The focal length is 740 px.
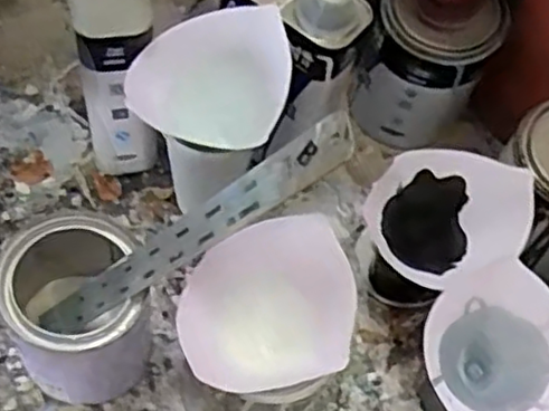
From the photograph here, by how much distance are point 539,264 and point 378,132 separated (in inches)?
7.85

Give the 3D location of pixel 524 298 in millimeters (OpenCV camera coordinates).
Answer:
(180, 70, 558)

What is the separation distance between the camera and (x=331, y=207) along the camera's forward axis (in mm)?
715

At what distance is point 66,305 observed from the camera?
1.776 ft

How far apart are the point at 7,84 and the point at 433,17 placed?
39.3 cm

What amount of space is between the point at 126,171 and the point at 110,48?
0.17 metres

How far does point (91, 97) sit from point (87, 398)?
243 millimetres

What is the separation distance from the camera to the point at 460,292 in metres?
0.56

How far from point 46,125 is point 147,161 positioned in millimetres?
108

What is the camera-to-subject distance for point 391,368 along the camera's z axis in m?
0.64

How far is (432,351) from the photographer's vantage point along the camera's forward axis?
531mm

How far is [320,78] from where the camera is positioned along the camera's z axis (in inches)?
23.06

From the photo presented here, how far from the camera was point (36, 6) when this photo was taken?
0.78 meters

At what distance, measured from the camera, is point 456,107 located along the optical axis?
71.8 centimetres

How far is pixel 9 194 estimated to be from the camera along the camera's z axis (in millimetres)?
651

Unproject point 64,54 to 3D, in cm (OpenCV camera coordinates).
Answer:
(-21.1, -15.0, 74.9)

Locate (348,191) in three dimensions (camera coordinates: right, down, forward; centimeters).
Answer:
(6.8, -1.1, 72.6)

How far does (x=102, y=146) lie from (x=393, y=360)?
0.31 m
